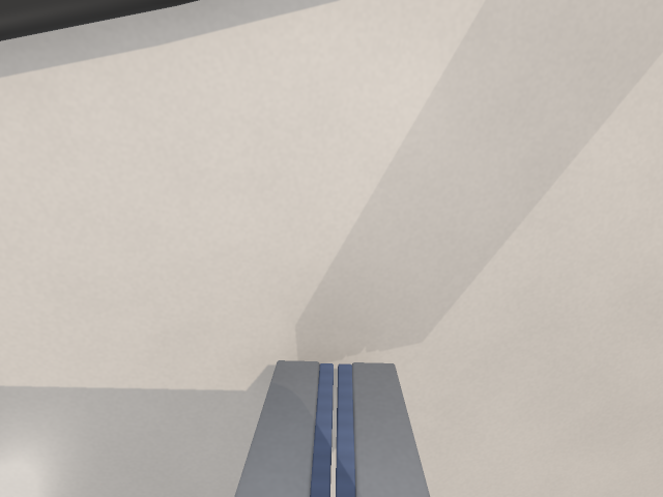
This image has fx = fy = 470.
depth of the spot at x=520, y=324: 83 millimetres
depth diff the spot at x=455, y=413 - the spot at x=176, y=141: 28 millimetres
closest between the spot at x=497, y=220 and the spot at x=594, y=440: The spot at x=497, y=220
camera-to-spot at x=603, y=309 distance: 84 millimetres
camera-to-spot at x=480, y=485 distance: 100 millimetres
3D distance between the spot at x=480, y=485 and the spot at x=176, y=141: 92 millimetres
